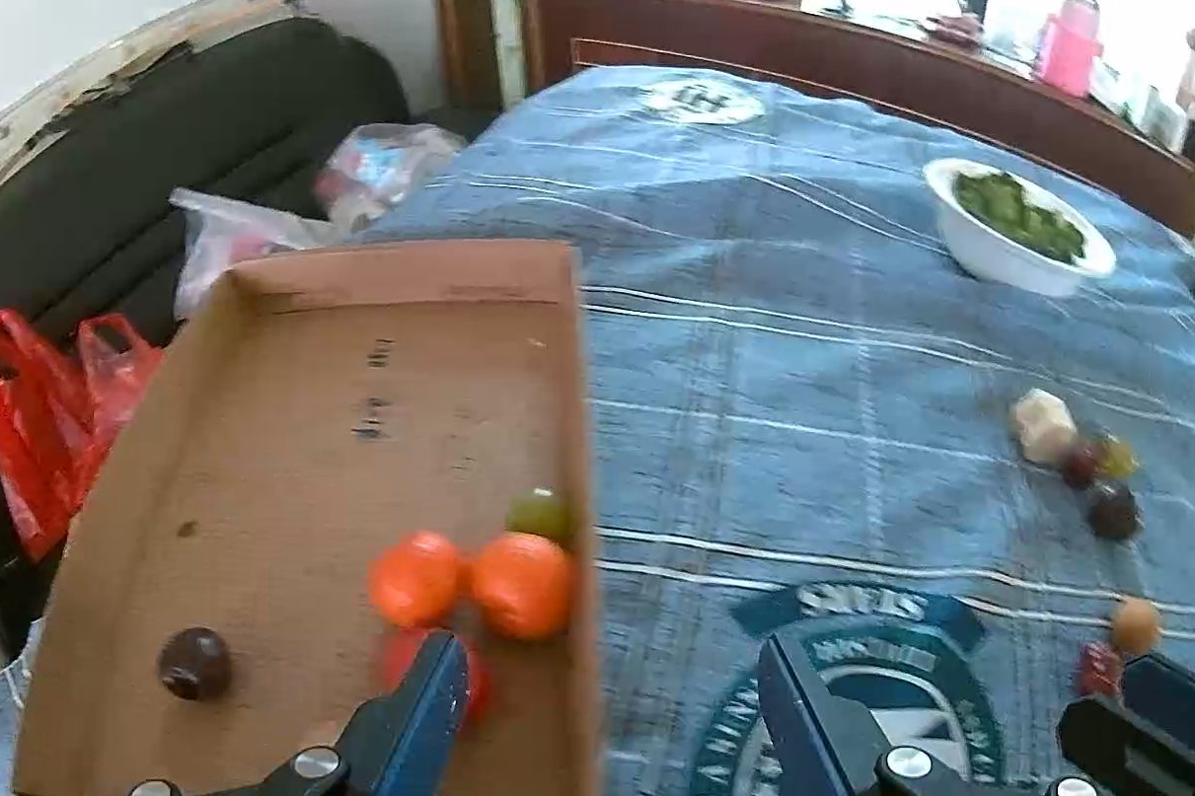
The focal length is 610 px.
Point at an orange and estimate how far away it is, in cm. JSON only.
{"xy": [523, 577], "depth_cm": 18.7}
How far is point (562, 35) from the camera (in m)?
0.913
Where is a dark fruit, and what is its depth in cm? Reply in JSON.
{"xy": [194, 662], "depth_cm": 16.4}
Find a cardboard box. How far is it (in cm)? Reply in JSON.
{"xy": [336, 403], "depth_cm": 26.4}
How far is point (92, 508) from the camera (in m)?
0.180
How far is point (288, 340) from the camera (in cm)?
28.9
